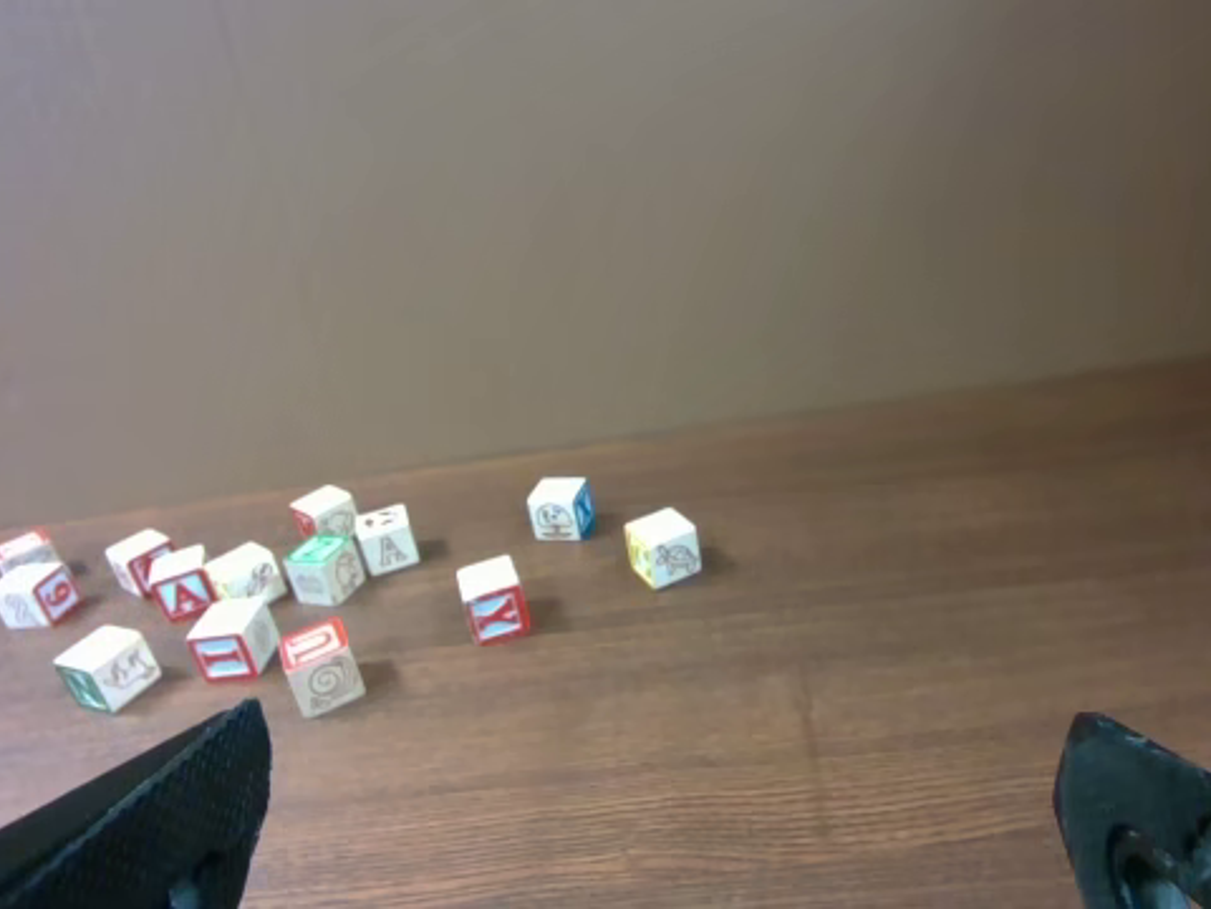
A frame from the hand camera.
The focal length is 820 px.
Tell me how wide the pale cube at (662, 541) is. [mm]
about 37 millimetres

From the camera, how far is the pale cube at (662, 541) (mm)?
about 449 millimetres

